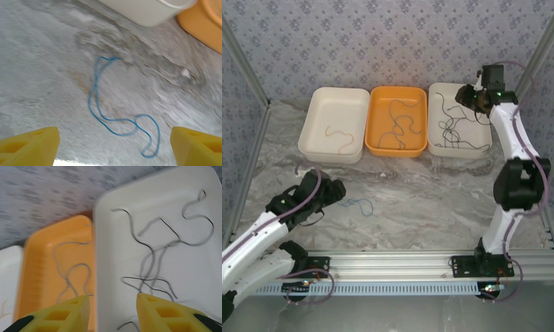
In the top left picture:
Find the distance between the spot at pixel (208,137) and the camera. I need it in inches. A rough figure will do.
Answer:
3 in.
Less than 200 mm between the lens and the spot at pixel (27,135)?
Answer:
Yep.
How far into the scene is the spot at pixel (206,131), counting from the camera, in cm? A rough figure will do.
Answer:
28 cm.
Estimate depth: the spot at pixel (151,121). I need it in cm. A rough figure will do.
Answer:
24 cm.
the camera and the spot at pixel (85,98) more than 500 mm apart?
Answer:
Nope.
